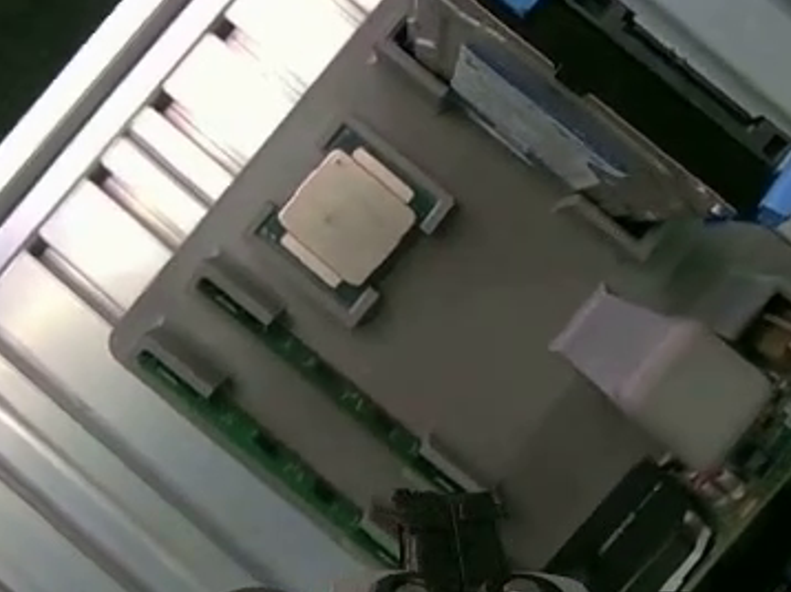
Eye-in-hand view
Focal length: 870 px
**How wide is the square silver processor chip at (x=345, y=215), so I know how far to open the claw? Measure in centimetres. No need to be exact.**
4 centimetres

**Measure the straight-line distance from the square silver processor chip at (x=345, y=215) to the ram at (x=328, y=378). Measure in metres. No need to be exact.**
0.06 metres

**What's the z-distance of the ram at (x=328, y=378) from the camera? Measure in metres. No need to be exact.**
0.34 metres

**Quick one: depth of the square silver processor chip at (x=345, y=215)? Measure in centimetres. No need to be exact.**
34 centimetres

